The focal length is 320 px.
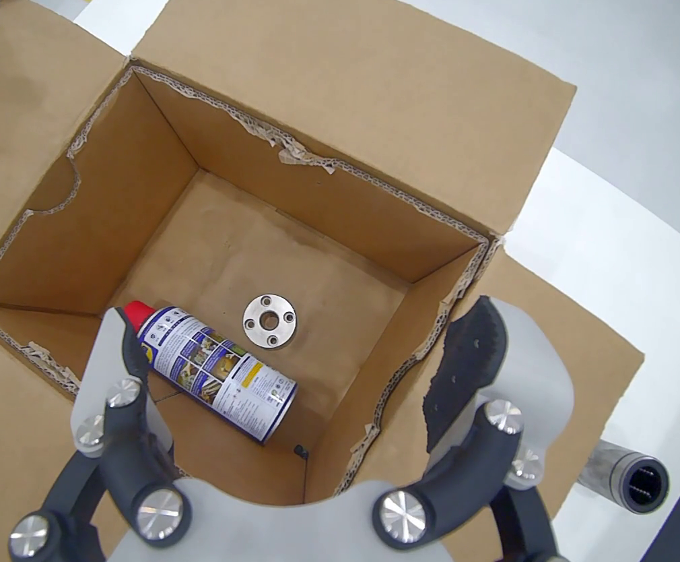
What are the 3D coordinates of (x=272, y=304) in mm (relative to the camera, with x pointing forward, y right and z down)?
(328, -72, 26)

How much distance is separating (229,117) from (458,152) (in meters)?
0.164

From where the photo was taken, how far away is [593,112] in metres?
1.217

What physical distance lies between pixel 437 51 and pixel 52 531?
302 millimetres

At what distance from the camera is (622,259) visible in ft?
1.270

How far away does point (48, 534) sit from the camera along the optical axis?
2.08 inches

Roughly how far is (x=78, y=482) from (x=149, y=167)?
0.315 meters

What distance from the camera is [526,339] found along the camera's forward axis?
0.086 metres

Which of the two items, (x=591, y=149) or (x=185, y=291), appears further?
(x=591, y=149)

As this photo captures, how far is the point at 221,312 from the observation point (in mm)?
346

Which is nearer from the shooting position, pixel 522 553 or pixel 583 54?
pixel 522 553

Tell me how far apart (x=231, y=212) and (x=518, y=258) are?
1.092 ft

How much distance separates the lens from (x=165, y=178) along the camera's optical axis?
33.1 cm

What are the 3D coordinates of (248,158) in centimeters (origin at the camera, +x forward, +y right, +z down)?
(28.4, -8.4, -11.0)

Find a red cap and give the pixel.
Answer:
(137, 313)

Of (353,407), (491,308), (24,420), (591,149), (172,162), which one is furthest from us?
(591,149)

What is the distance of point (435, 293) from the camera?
24.8 centimetres

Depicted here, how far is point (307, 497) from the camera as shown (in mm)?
228
